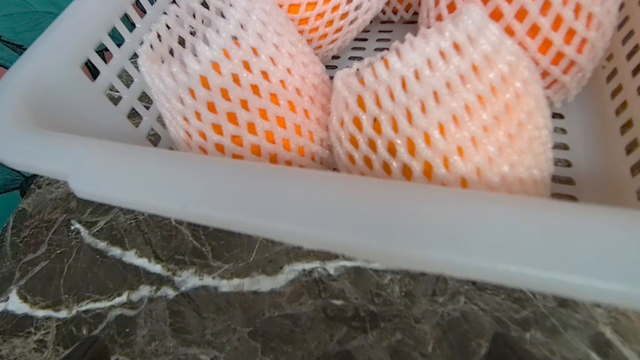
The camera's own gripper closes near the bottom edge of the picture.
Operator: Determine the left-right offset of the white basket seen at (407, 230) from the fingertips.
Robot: right: 2.1 centimeters
